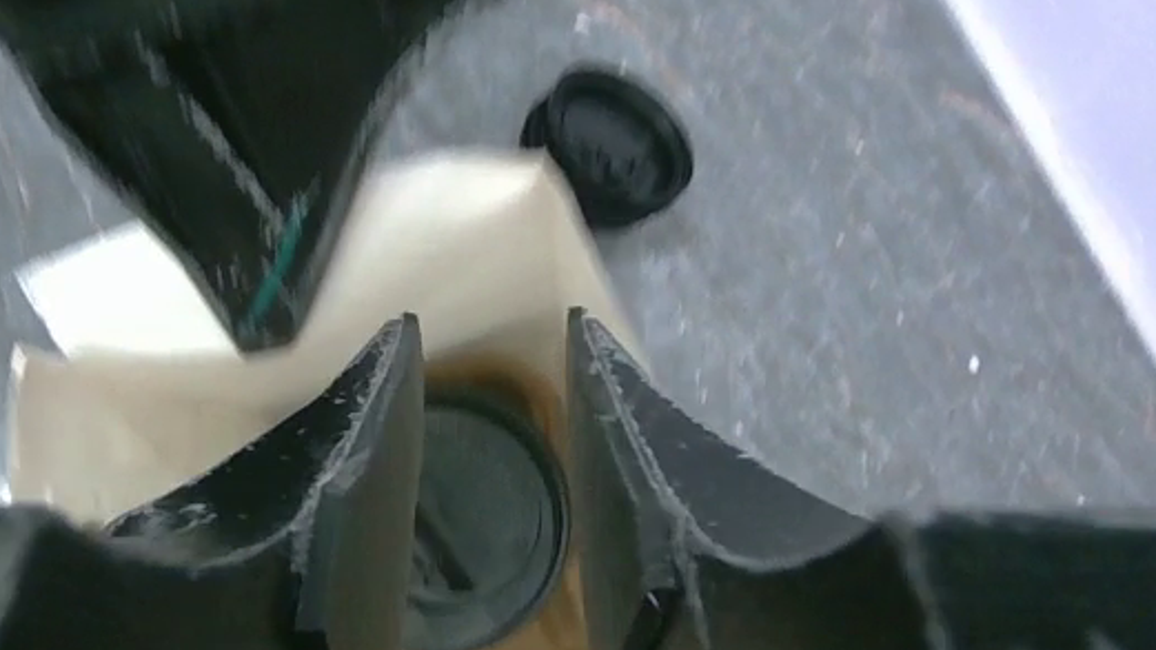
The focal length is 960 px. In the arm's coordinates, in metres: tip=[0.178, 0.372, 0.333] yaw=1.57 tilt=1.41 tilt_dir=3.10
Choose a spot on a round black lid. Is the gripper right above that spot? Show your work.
Round black lid: pixel (602, 125)
Spot straight below the gripper: (285, 617)
Offset right in the image ~ 0.143 m
Offset up in the image ~ 0.262 m
Image right, in the arm's axes = (cos(yaw), sin(yaw)) = (cos(1.57), sin(1.57)) = (0.001, 1.000)
Image up, in the arm's axes = (-sin(yaw), cos(yaw)) = (-1.000, 0.001)
Move = offset right * image right + offset up * image up = 0.143 * (0.001, 1.000) + 0.262 * (-1.000, 0.001) = (-0.262, 0.143) m
New position = tip + move = (0.178, 0.372) + (-0.262, 0.143) = (-0.084, 0.515) m
Length of the move = sqrt((-0.262)**2 + 0.143**2) = 0.298 m
Lined up (within 0.02 m)? 0.298 >= 0.02, so no
